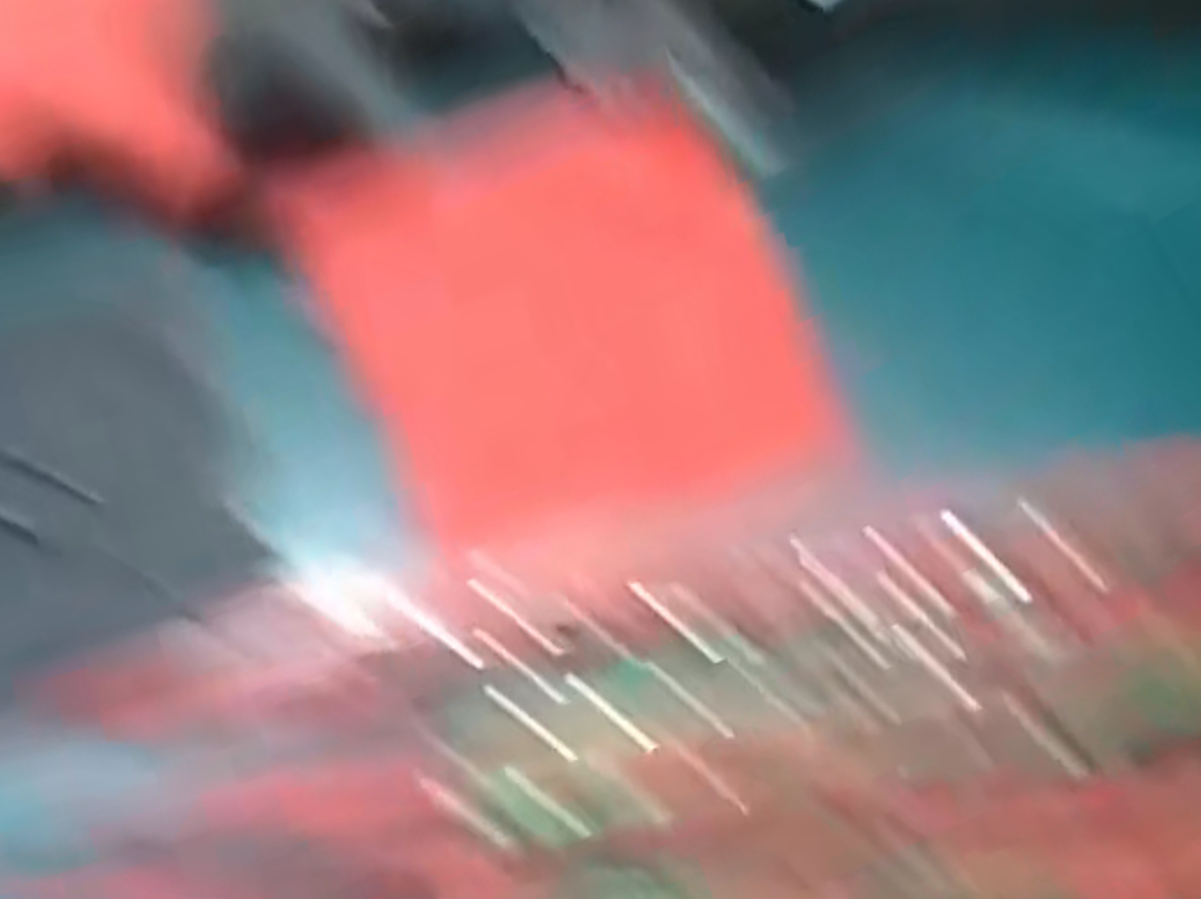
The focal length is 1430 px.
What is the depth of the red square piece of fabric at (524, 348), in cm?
38.5
